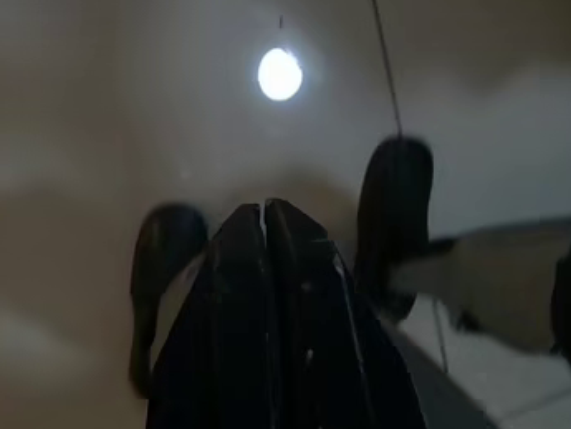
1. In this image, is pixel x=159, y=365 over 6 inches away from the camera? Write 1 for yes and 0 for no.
0
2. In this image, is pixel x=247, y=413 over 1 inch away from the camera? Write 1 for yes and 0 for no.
1
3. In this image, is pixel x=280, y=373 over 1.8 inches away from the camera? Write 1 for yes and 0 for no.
1
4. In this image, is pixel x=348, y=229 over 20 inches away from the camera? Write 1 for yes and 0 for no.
1
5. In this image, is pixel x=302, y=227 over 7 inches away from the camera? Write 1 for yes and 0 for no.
0
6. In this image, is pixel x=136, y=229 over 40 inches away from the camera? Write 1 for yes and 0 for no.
0
